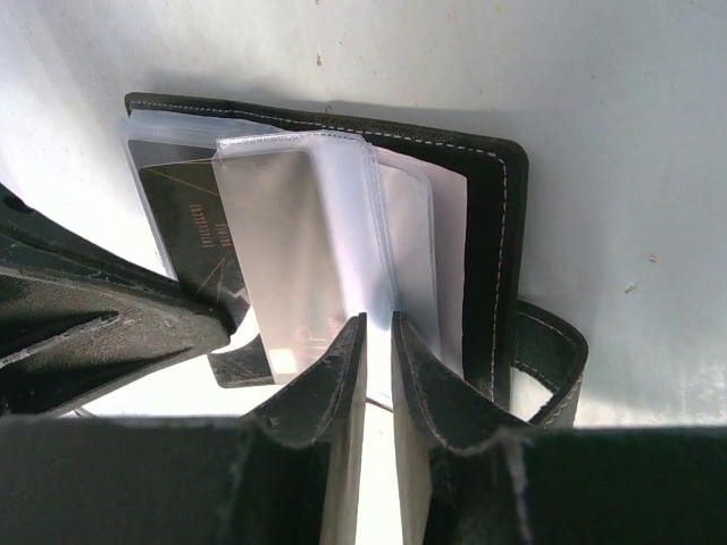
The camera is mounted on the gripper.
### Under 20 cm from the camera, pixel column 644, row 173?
yes

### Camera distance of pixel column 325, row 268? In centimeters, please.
14.7

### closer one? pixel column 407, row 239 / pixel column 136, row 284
pixel column 407, row 239

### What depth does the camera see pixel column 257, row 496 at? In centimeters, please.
3.5

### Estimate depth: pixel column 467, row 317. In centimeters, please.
12.4

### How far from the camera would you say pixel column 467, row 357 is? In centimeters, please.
13.0

